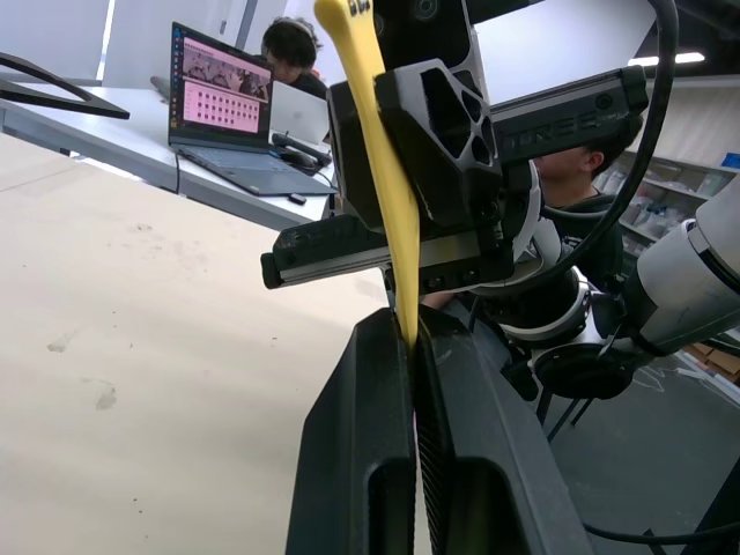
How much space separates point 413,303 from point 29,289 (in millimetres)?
341

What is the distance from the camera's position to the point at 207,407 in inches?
11.15

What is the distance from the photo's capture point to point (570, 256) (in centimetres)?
23.3

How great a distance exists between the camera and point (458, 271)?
0.143 m

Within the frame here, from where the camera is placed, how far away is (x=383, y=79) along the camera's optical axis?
7.3 cm

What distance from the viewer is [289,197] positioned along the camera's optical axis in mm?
937

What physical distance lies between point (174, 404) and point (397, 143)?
0.832 feet

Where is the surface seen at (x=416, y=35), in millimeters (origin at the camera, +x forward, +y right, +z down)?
(147, 15, -79)

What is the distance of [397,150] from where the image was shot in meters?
0.080

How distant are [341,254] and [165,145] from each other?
3.099 feet

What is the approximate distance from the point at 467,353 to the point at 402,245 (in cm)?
2.1

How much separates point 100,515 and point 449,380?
20.8cm

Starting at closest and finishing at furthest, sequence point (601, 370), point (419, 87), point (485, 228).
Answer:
point (419, 87) → point (485, 228) → point (601, 370)

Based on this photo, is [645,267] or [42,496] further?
[645,267]

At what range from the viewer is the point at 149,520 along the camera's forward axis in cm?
20.7

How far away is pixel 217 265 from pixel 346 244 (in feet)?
1.179

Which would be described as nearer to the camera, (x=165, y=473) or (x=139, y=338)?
(x=165, y=473)

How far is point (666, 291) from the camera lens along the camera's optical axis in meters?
0.270

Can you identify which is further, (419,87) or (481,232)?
(481,232)

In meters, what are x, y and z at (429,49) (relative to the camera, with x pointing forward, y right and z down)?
(0.149, 0.020, -0.075)

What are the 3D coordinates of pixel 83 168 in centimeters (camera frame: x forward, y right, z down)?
(57.5, -36.4, -13.9)

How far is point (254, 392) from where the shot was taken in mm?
313

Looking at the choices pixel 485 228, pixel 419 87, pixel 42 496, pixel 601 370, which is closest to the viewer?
pixel 419 87
